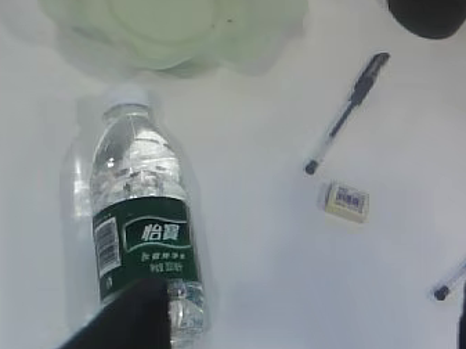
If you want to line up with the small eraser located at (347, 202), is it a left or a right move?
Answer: right
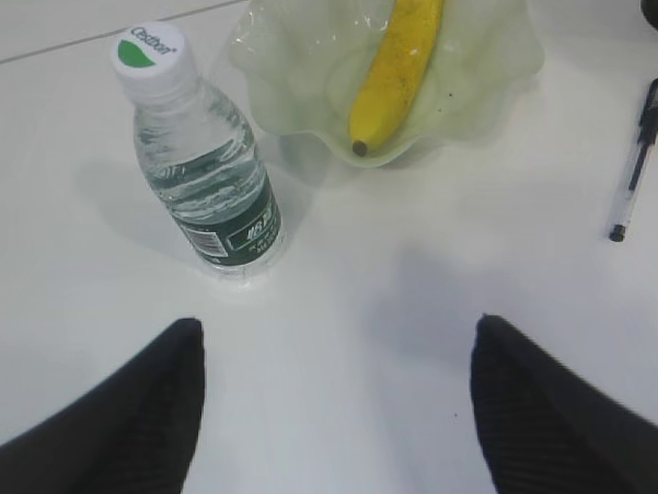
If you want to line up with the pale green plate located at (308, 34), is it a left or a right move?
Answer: left
